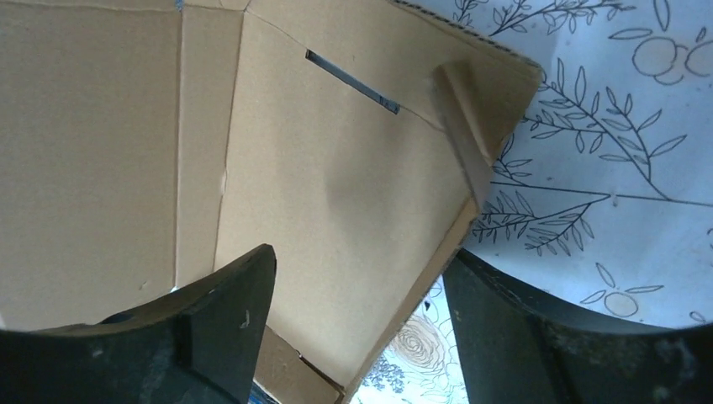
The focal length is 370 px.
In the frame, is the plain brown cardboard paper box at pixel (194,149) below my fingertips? No.
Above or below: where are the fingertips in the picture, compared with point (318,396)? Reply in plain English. In the picture, the fingertips are above point (318,396).
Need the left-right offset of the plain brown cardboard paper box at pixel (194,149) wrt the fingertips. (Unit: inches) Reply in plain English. Compared with the fingertips, the plain brown cardboard paper box at pixel (194,149) sits off to the side by 3.3in left.
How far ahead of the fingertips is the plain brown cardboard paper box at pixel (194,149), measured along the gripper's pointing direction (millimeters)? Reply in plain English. Along where the gripper points, the separation between its tips and the plain brown cardboard paper box at pixel (194,149) is 58mm.
